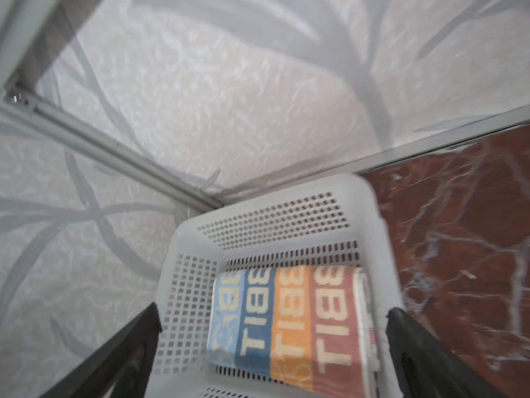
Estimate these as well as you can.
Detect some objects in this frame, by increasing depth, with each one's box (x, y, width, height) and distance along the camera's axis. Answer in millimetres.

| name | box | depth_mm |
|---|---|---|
| colorful striped folded towel | [207, 266, 173, 132] | 312 |
| white plastic basket | [147, 174, 255, 224] | 342 |

